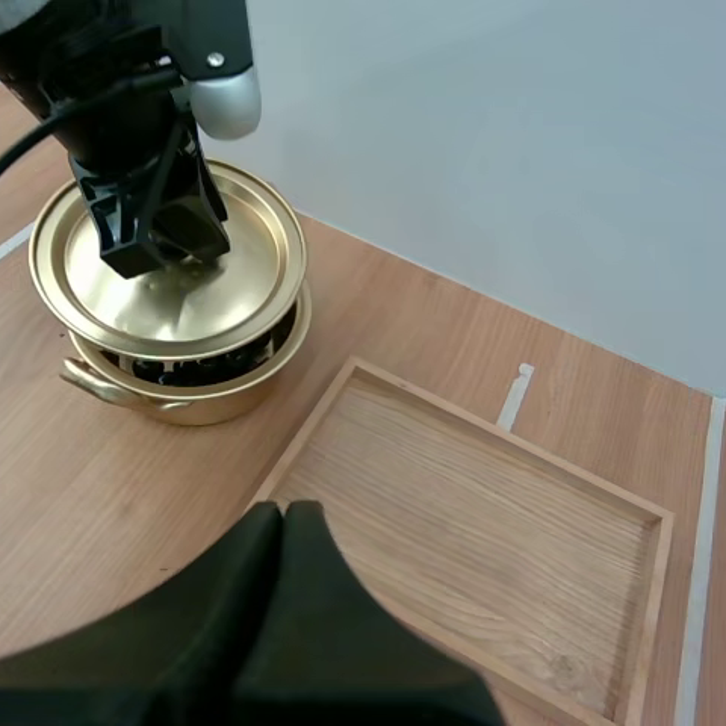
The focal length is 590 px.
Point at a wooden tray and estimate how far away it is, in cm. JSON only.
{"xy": [519, 560], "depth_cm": 39.9}
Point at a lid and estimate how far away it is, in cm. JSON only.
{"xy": [186, 310], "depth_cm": 35.7}
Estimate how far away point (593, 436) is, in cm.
47.1
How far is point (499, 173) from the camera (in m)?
0.462
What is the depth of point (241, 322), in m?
0.359
